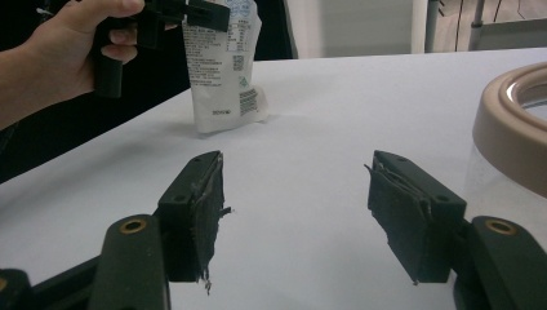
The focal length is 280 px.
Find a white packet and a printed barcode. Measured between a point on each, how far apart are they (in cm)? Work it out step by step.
White packet: pixel (230, 105), depth: about 31.7 cm
Printed barcode: pixel (238, 57), depth: about 29.8 cm
Offset across the image: about 4.9 cm
Depth offset = 31.7 - 29.8 = 1.9 cm
Distance = sqrt(offset across the image^2 + depth offset^2) = sqrt(4.9^2 + 1.9^2) = 5.3 cm
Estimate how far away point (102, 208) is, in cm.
24.6
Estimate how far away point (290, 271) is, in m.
0.160
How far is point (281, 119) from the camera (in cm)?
32.7
